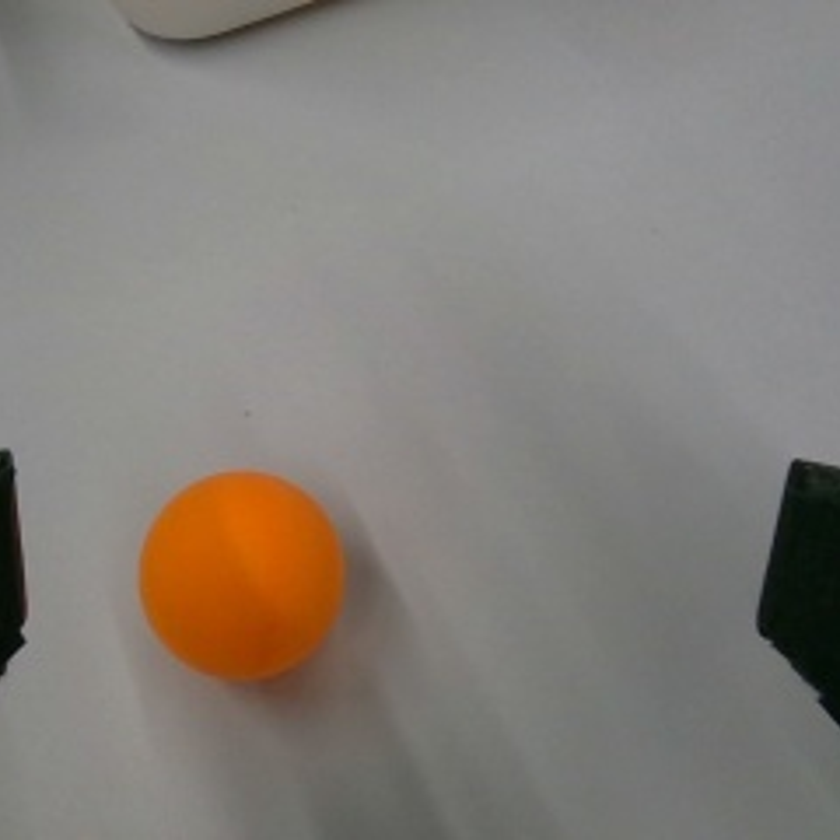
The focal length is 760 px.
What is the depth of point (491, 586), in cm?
16.5
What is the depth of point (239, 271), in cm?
21.9
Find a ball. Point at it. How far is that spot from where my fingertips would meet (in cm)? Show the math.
Where the fingertips would meet: pixel (374, 464), depth ≈ 11.2 cm
Ball: pixel (243, 572), depth ≈ 13.5 cm
Forward = object depth - fingertip depth = 13.5 - 11.2 = 2.3 cm
Right of the fingertips ≈ -2.1 cm
Down from the fingertips ≈ 2.0 cm
Distance = sqrt(forward^2 + right^2 + down^2) = sqrt(2.3^2 + (-2.1)^2 + 2.0^2) = 3.7 cm
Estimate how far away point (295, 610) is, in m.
0.136
